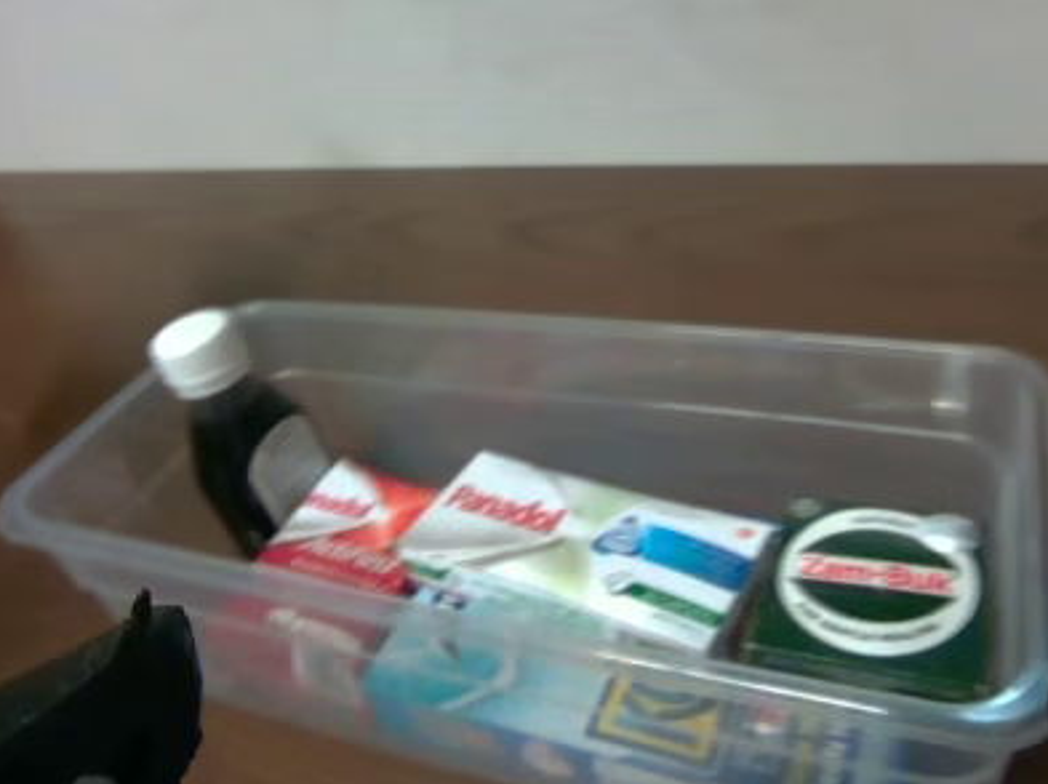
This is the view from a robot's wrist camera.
Q1. Panning which way, left or right, would carry the dark bottle at (x=262, y=460) out of view before it ever reaches the centre?
a. left b. right
A1. b.

Q2. If the camera rolled a half turn around its lens axis, which side of the image would the dark green Zam-Buk box at (x=873, y=593) be on, right or left?
a. right b. left
A2. b.

Q3. Would the dark green Zam-Buk box at (x=873, y=593) appear on the right or left if this photo were shown mirrored?
a. left b. right
A3. a.

